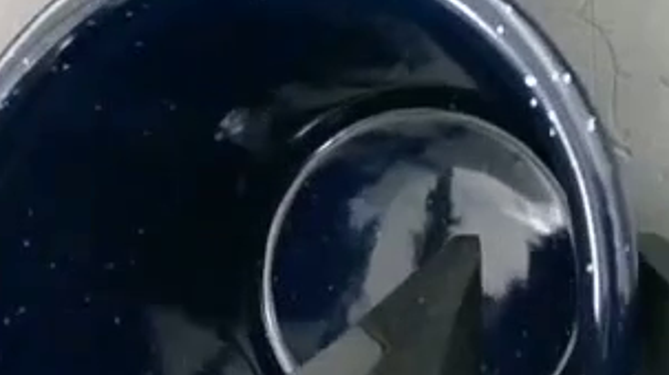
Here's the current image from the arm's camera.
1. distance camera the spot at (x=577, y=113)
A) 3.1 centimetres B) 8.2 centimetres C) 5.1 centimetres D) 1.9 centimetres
B
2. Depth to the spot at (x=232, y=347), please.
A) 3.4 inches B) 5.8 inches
B
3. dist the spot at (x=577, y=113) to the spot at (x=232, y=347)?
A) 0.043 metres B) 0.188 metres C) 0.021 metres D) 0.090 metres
D
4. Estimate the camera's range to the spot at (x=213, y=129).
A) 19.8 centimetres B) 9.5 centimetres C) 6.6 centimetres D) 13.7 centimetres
D
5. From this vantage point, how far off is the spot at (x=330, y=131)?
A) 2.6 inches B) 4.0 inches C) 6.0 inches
C
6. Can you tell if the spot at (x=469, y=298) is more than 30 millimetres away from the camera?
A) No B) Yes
B
